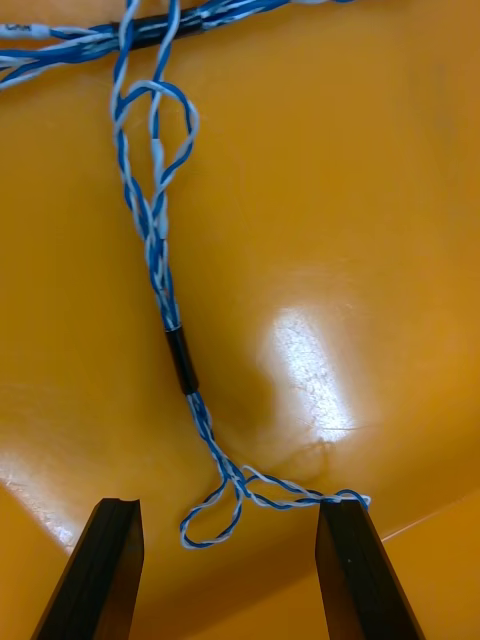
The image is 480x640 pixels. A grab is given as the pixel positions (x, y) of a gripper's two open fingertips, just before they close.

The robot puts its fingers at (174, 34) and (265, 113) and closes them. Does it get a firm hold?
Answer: No

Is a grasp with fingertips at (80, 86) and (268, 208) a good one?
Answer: Yes

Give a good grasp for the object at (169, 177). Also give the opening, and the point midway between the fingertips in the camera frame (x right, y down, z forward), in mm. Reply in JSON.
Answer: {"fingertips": [[130, 123], [226, 183]], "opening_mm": 26, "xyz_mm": [-12, -40, 94]}

